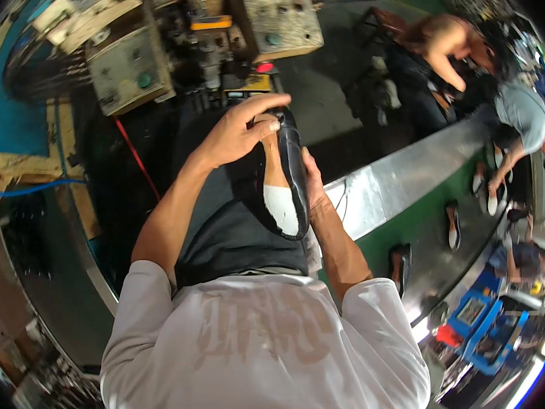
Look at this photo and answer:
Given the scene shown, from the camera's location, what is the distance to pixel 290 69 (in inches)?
50.75

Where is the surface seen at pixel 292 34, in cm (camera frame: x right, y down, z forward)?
(7.3, -56.0, 52.5)

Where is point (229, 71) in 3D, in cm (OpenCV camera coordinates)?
(-20.8, -65.5, 86.8)

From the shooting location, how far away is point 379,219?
0.72 metres

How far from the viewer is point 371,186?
27.52 inches

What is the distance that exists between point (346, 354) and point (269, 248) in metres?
0.30

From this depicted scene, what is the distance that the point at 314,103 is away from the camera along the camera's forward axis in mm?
1340

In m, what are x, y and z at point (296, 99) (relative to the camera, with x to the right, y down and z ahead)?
(0.171, -0.730, 1.336)

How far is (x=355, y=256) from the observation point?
16.17 inches

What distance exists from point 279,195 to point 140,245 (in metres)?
0.27

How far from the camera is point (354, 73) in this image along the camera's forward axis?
1.36 meters

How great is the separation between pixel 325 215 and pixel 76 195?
0.89m

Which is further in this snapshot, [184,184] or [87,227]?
[87,227]

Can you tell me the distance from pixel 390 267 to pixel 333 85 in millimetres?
1282

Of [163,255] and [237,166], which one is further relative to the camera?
[237,166]

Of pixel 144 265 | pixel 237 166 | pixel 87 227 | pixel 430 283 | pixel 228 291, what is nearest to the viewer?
pixel 144 265

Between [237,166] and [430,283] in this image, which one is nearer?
[237,166]

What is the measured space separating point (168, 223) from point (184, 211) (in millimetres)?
34

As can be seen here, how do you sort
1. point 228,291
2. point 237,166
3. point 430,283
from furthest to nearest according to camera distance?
point 430,283, point 237,166, point 228,291

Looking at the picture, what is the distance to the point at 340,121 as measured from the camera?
1.39 m

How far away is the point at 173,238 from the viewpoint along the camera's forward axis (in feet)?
1.08

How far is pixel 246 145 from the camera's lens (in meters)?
0.31

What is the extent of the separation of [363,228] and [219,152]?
0.60 m
